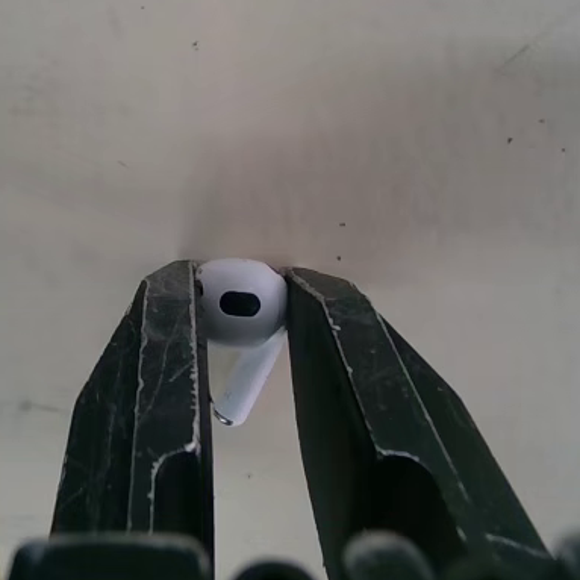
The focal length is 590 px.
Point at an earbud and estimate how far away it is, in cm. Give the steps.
Position in the image: (243, 293)
Edge pixels: (218, 343), (285, 334)
Span in the image = √((285 - 218)² + (343 - 334)²) = 68 px
Actual span ≈ 1.2 cm
Depth = focal length × actual span / span in the image = 590 × 1.2 / 68 = 10.4 cm
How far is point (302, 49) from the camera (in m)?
0.090
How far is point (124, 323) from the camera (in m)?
0.080
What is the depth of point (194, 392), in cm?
6.6
